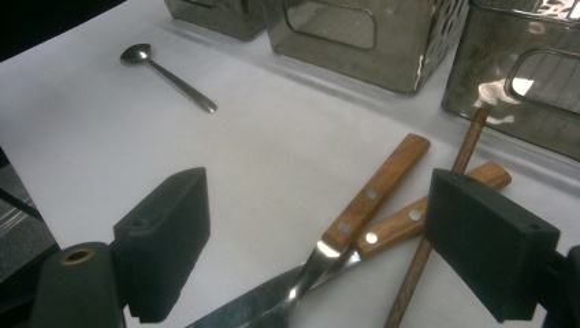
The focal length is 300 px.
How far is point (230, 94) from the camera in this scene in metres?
0.269

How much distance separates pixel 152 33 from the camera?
370 mm

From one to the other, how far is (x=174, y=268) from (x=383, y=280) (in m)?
0.117

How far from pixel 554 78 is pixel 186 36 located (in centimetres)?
34.3

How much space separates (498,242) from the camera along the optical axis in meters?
0.068

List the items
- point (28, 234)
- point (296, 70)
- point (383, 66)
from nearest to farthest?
point (383, 66), point (296, 70), point (28, 234)

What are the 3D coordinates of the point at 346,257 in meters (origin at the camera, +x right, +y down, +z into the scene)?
(0.030, 0.050, 0.157)

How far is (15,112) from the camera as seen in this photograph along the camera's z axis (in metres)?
0.307

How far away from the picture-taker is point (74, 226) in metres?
0.207

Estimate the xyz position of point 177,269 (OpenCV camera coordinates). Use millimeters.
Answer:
(-28, 27, 74)

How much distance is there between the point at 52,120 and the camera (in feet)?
0.947

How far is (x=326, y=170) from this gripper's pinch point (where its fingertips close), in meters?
0.091

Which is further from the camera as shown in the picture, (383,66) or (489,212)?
(383,66)

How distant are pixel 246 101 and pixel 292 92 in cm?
4.0

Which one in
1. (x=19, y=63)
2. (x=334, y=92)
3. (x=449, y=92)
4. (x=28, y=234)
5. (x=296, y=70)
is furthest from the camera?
(x=28, y=234)

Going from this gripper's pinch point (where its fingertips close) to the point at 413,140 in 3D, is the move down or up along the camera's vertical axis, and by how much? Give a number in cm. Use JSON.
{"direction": "up", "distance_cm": 2.2}

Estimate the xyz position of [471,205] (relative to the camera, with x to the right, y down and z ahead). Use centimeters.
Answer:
(4.7, 1.1, 7.6)

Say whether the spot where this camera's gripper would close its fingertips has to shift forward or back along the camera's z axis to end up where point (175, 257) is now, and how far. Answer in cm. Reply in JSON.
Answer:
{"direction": "back", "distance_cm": 3.9}

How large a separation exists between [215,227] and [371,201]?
9.7 centimetres

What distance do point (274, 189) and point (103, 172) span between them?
0.143 m

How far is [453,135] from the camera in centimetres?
20.1

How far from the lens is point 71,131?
27.4 cm

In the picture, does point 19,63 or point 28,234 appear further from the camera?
point 28,234

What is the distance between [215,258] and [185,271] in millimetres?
102

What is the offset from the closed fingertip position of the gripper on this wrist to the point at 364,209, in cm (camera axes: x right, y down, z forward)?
(3.1, 1.8, 4.7)

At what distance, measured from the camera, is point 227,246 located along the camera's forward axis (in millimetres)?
179

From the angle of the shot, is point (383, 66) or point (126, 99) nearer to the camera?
point (383, 66)
